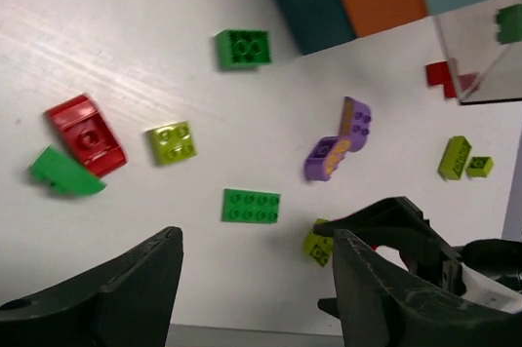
Question: Taking error as where the robot ended minus where it should be, in image x increasing rightward: if it should be at the purple brick at (356, 112) but ended at the yellow-green square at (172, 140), is the error positive or negative?
Answer: negative

Question: In a vertically flipped version of this photo, is the yellow-green square on the left or right?
Answer: left

Question: Quick one, camera's view: which side of the purple brick at (356, 112) is closer to the gripper, left or right?
Answer: left

Question: If rows were numbered upward starting from the bottom edge, which of the yellow-green square or the green brick at (243, 205) would be in a lower-numbered row?
Answer: the green brick

